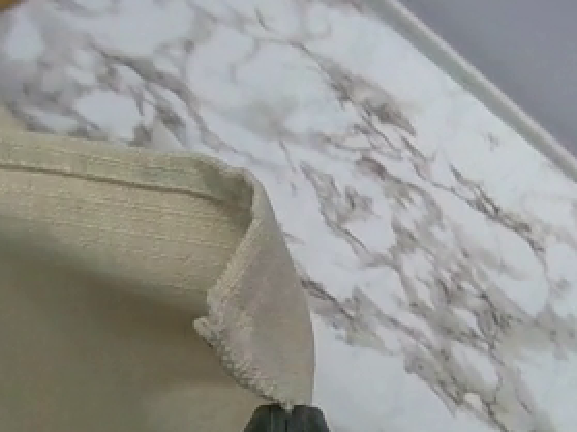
**quick check: the surface at (276, 420) or the surface at (559, 75) closer to cam?**
the surface at (276, 420)

**quick check: the surface at (410, 306) or the surface at (313, 58) closer to cam?**
the surface at (410, 306)

**quick check: the surface at (311, 430) or the surface at (424, 7) closer to cam?**
the surface at (311, 430)

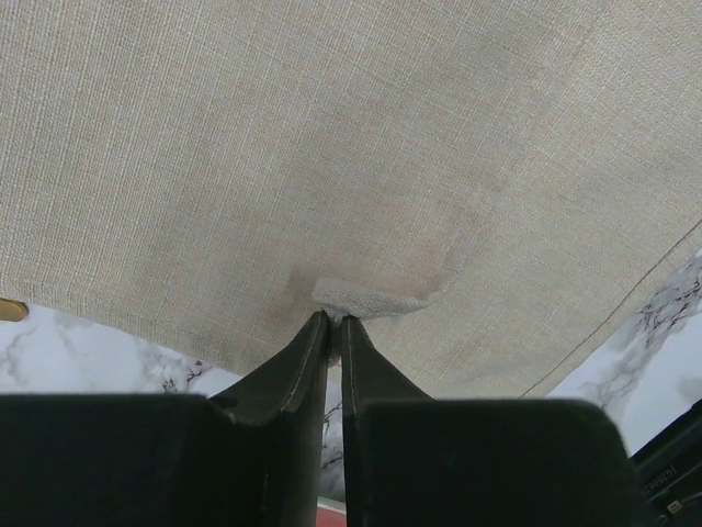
**quick check: the surface at (206, 217) or the surface at (407, 369) closer to cam?**
the surface at (206, 217)

**quick check: the surface at (304, 344) or the surface at (110, 287) closer to cam?**
the surface at (304, 344)

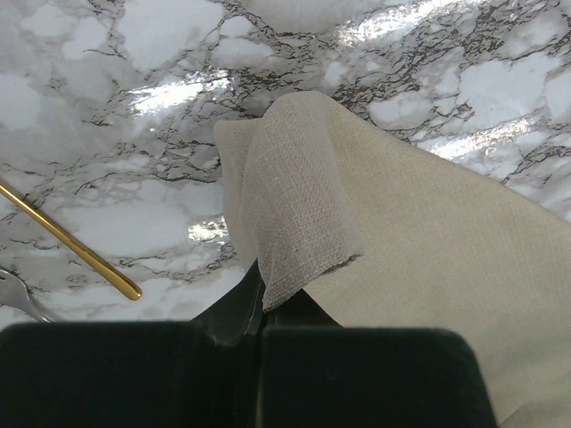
**quick check: the surface at (272, 70) or the surface at (31, 290) closer to cam?**
the surface at (272, 70)

**quick check: the surface at (103, 77) or the surface at (25, 316) closer to cam?**
the surface at (103, 77)

